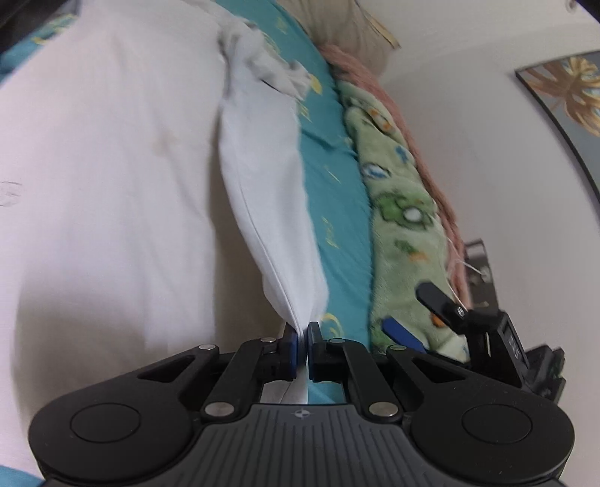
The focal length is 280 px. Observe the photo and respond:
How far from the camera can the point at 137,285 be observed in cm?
17.3

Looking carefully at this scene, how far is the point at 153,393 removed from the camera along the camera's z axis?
2.47 inches

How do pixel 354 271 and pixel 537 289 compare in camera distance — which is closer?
pixel 354 271

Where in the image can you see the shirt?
(263, 169)

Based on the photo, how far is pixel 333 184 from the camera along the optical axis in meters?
0.55

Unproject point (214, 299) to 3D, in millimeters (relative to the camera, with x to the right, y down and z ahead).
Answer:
(-74, 30, 223)

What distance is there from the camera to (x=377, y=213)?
0.65 meters

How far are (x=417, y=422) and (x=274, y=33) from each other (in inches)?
31.44

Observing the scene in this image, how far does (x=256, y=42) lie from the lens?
306 millimetres

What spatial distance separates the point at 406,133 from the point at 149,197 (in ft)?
2.97

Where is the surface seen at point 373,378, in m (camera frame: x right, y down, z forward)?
(0.020, 0.034, 0.075)

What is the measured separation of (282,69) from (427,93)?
3.227 feet

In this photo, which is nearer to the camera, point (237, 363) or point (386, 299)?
point (237, 363)

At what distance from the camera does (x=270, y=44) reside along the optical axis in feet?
1.60

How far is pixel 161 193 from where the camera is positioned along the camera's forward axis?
20.2cm

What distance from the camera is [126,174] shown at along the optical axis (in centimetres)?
17.6

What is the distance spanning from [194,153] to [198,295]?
0.444 ft

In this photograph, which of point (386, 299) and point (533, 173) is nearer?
point (386, 299)
